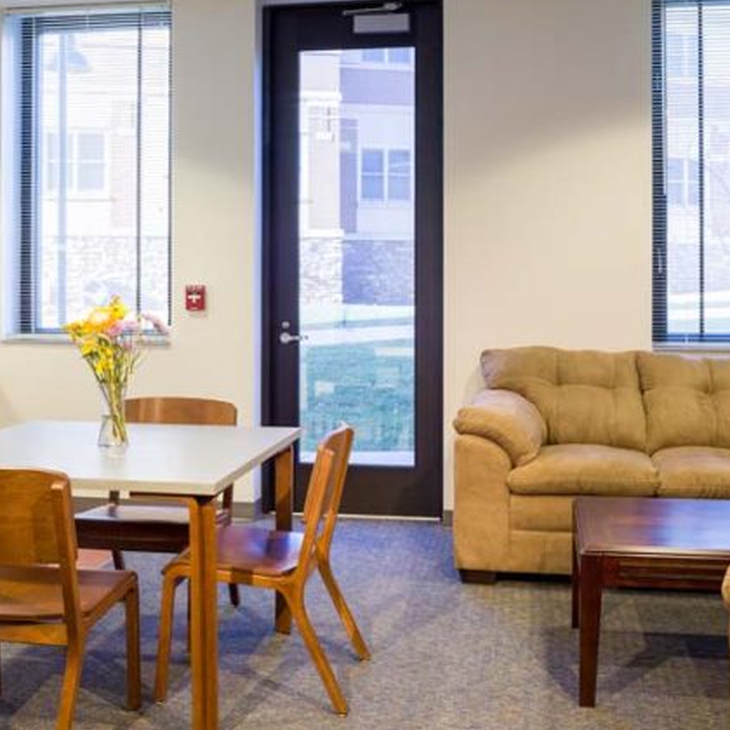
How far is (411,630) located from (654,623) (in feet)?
2.81

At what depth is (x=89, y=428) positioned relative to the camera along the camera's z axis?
3678 mm

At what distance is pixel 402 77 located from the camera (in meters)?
5.65

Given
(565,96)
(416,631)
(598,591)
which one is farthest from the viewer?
(565,96)

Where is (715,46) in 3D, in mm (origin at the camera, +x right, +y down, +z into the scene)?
(1642, -1495, 5326)

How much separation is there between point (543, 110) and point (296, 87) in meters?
1.27

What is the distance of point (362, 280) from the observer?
5699 mm

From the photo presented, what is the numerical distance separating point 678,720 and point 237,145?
11.7ft

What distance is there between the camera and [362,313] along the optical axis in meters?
5.70

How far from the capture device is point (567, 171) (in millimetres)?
5321

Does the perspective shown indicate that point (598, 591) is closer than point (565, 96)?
Yes

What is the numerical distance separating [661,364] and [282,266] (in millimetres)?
1968

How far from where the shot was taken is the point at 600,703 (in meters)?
3.10

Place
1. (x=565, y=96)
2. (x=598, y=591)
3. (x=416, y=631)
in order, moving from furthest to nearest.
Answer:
(x=565, y=96) > (x=416, y=631) > (x=598, y=591)

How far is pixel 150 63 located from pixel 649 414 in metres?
3.03

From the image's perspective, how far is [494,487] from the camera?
433 centimetres

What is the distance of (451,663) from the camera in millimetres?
3440

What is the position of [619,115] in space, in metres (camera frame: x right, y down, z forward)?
(1.19, -1.16, 5.29)

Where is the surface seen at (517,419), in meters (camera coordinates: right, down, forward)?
(0.60, 0.22, 4.39)

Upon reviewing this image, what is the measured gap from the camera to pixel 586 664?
3.06m

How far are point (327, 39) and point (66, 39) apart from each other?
136 cm

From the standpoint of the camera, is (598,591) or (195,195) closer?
(598,591)

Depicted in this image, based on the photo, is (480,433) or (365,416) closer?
(480,433)
